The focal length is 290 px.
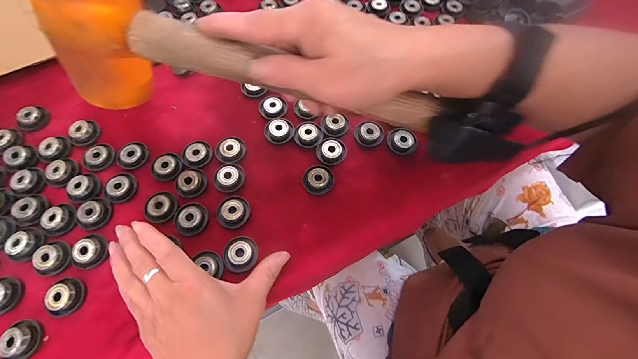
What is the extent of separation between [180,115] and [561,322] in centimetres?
40.4

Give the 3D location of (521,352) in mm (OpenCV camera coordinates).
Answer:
(136, 117, 192)

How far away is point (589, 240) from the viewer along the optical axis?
0.20 metres

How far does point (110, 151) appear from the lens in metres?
0.32

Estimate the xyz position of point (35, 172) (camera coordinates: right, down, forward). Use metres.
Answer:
(-0.305, -0.008, 0.307)

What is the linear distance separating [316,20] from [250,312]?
0.720 feet

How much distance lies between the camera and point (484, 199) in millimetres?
480

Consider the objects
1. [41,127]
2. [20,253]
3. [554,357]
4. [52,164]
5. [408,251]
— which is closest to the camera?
[554,357]

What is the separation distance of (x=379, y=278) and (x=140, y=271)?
11.77 inches

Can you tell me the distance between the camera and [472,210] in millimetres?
501

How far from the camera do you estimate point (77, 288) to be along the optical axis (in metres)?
0.26

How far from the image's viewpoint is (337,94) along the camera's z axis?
173mm

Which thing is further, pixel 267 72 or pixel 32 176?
pixel 32 176

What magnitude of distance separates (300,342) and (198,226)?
0.80m

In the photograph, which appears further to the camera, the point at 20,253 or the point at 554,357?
the point at 20,253

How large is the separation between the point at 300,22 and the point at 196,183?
0.673 ft

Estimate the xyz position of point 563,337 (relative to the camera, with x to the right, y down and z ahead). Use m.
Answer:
(0.153, 0.098, 0.179)

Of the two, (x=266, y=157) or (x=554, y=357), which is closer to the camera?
(x=554, y=357)

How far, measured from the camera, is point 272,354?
88.7cm

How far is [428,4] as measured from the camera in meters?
0.41

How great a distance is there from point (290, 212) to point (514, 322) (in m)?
0.20

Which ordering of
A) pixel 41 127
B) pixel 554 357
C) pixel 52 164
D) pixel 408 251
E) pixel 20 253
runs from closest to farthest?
pixel 554 357, pixel 20 253, pixel 52 164, pixel 41 127, pixel 408 251

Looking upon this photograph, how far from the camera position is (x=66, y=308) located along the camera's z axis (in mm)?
256
